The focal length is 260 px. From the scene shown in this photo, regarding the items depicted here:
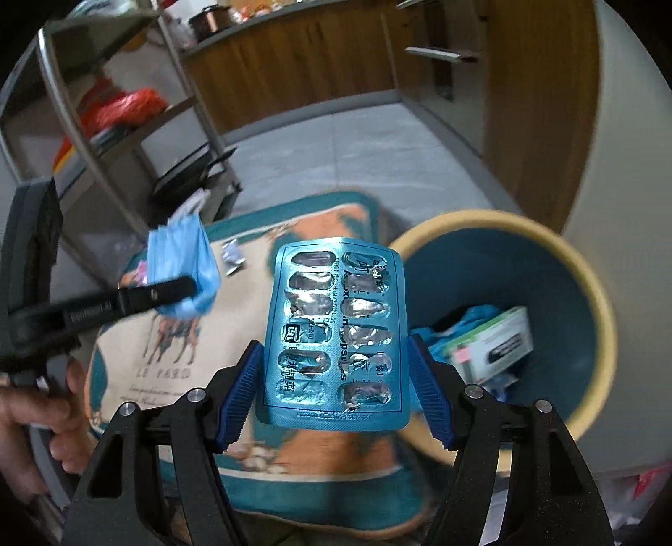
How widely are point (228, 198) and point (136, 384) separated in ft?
2.882

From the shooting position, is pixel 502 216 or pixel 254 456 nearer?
pixel 254 456

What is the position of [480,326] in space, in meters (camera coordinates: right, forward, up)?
(0.190, 0.301, -0.063)

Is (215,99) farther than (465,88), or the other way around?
(215,99)

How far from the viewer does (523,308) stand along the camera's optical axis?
0.284 meters

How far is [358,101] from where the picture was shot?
1320 millimetres

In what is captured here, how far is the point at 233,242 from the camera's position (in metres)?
0.362

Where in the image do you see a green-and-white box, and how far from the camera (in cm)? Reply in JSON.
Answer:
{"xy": [493, 347], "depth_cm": 28.4}

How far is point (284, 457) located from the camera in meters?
0.177

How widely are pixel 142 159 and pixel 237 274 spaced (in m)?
0.963

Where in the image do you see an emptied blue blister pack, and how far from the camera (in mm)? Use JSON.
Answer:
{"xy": [336, 340], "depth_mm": 113}

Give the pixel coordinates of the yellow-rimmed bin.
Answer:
(596, 303)

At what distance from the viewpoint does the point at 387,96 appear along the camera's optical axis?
4.235ft

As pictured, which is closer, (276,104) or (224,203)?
(224,203)

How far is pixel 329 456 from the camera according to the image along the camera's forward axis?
171 mm

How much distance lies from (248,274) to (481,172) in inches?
26.66

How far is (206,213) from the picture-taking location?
72.9cm

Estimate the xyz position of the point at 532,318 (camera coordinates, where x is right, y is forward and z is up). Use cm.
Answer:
(26.5, 27.5, -5.5)

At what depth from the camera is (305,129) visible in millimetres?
1291

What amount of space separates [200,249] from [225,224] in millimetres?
261
